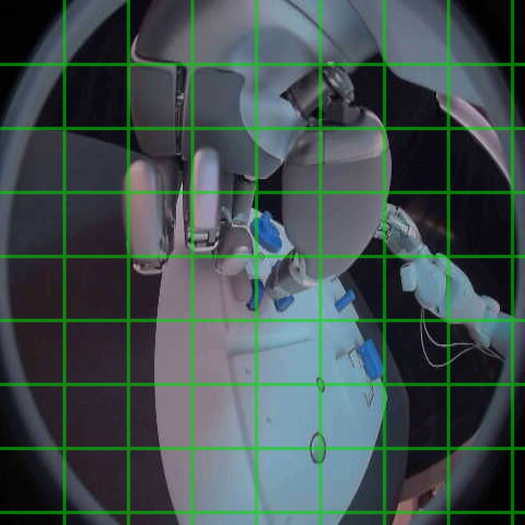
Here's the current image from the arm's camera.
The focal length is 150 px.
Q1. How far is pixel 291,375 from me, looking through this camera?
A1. 11.3 centimetres.

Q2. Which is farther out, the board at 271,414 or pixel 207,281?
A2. Pixel 207,281.

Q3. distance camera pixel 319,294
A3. 24.6 centimetres.

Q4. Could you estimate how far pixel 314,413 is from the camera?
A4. 10.1 centimetres.

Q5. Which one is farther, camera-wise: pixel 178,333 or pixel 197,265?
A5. Pixel 197,265.

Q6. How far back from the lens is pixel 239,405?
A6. 8.0 centimetres.

